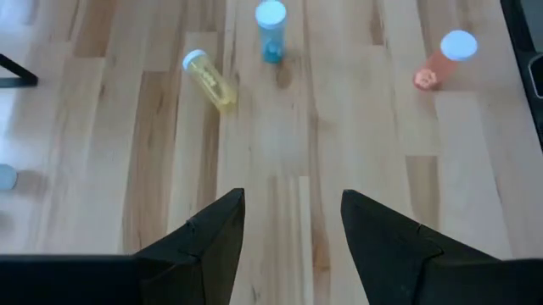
Sorting the orange-red bottle at (456, 51) and the small blue bottle at (270, 13) by pixel x in descending order, which comes first, the orange-red bottle at (456, 51) or the small blue bottle at (270, 13)?
Answer: the orange-red bottle
If the wrist camera were aimed at the small blue bottle at (270, 13), which way should it pan to aim at the orange-red bottle at (456, 51), right or left?
Answer: right
